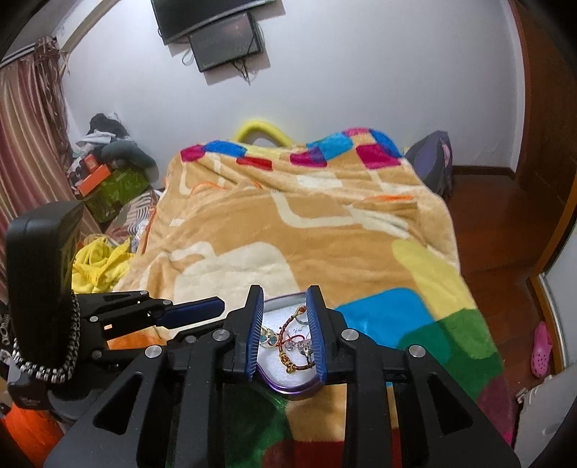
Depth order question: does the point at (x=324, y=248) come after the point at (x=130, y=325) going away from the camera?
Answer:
yes
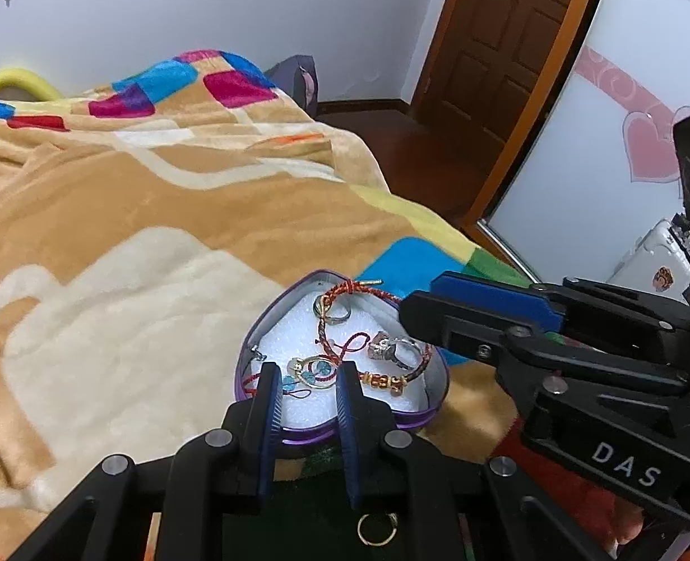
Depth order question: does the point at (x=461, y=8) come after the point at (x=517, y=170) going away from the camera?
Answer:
yes
